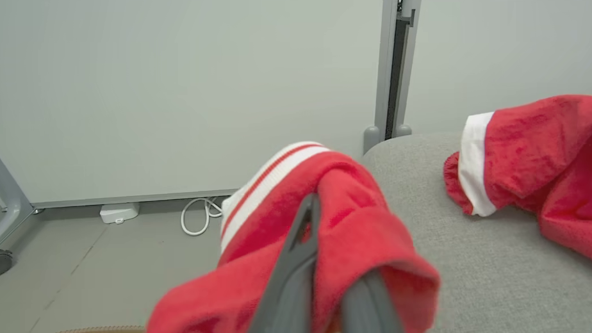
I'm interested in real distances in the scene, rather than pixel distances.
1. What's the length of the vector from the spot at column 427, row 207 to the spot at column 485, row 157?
3.3 inches
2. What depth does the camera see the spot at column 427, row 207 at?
13.1 inches
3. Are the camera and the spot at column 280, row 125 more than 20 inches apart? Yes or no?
yes
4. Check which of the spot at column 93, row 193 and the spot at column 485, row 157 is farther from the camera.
the spot at column 93, row 193
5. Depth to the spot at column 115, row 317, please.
25.6 inches
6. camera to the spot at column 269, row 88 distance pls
28.4 inches
